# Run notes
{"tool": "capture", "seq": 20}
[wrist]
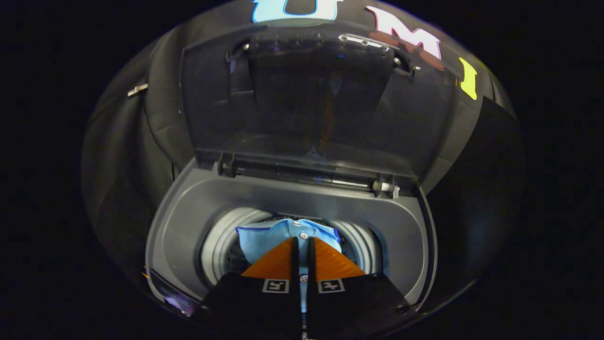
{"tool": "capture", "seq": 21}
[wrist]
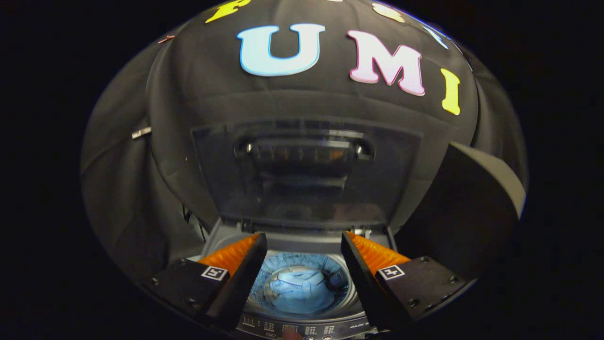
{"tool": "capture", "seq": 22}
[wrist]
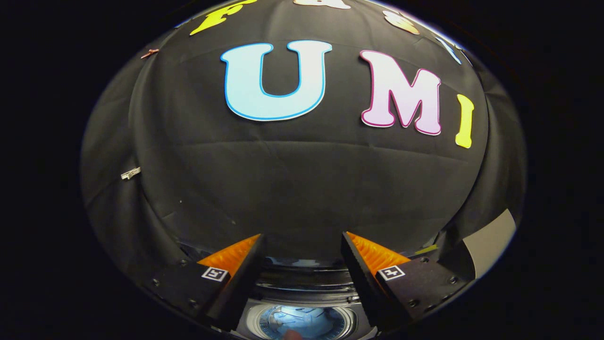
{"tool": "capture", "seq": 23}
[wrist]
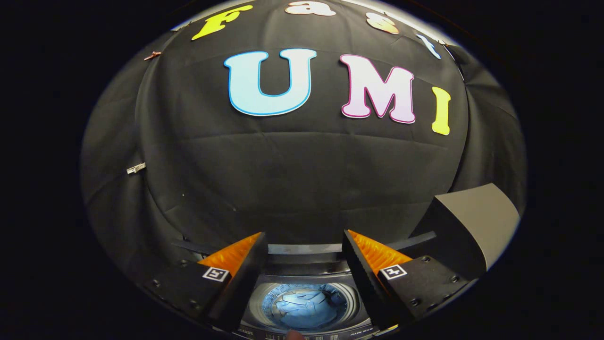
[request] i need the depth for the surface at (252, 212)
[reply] 0.624 meters
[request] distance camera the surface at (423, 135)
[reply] 0.550 meters
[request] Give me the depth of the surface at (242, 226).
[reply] 0.654 meters
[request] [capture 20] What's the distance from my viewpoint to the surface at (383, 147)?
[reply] 0.166 meters
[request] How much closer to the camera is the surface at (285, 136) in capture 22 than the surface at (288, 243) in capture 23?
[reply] 0.313 meters
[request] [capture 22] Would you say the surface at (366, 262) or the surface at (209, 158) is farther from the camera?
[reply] the surface at (209, 158)
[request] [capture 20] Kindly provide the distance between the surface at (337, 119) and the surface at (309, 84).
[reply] 0.052 meters
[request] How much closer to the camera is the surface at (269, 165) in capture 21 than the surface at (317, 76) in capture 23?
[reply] 0.201 meters
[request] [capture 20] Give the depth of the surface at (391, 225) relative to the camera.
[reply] 0.194 meters
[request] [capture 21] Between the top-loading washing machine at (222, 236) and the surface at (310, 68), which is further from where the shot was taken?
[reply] the surface at (310, 68)
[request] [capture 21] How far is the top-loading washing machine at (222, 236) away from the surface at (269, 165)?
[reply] 0.204 meters
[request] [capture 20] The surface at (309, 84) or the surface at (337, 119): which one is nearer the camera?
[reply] the surface at (309, 84)
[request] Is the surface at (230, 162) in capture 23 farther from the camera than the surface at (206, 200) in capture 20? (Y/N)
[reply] Y
